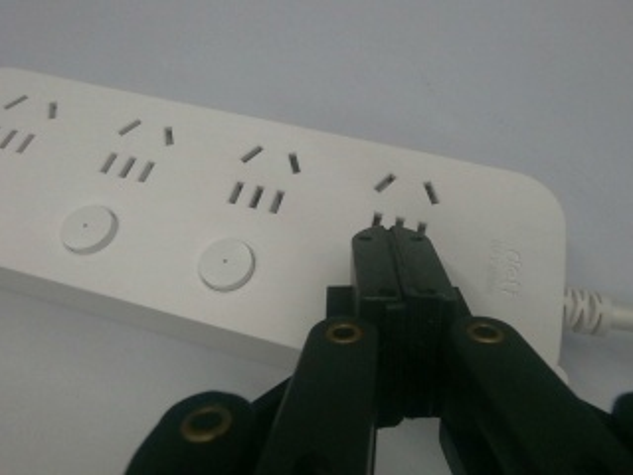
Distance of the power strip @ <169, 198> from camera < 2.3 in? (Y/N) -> N.
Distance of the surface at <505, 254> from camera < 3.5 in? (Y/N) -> N.
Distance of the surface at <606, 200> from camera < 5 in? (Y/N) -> N.
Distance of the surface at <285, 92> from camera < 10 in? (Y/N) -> Y.
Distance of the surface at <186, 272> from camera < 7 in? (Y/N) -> Y.
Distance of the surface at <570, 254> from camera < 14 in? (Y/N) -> Y.
